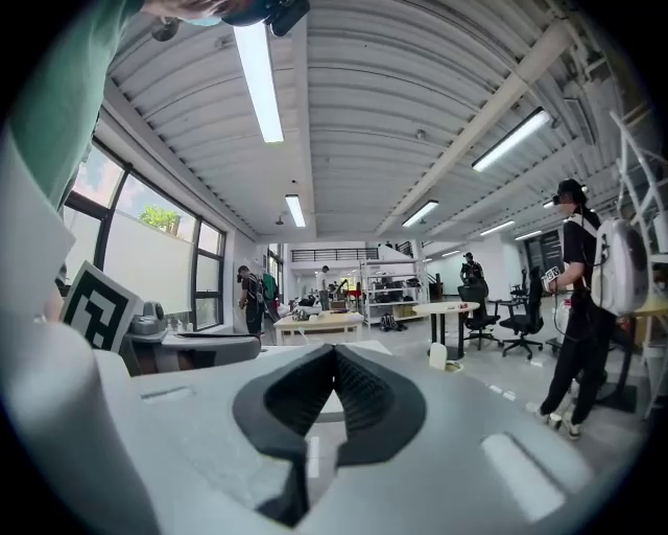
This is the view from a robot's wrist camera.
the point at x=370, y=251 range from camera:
492 cm
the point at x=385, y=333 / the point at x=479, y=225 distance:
410 cm
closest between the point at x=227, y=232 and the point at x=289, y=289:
The point at x=227, y=232
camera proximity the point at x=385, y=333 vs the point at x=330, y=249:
The point at x=385, y=333
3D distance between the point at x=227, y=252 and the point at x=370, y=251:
402 cm
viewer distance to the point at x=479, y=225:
355 cm
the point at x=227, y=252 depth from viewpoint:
328 cm
